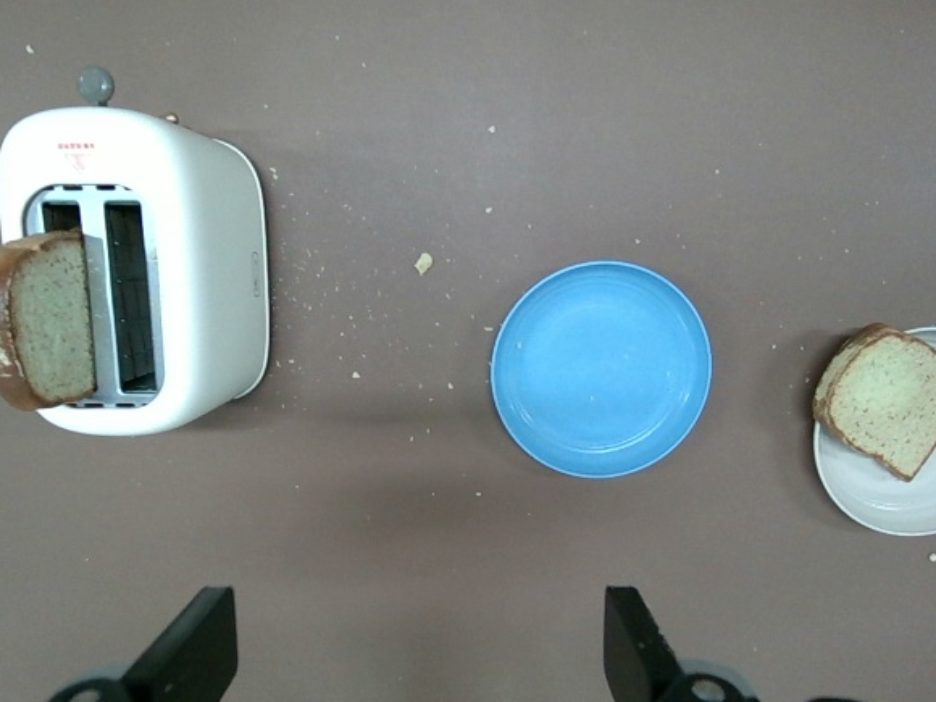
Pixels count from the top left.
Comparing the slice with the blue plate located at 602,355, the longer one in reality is the blue plate.
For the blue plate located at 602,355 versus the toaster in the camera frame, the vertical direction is down.
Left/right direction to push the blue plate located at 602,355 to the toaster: left.
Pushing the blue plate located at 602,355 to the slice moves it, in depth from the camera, closer
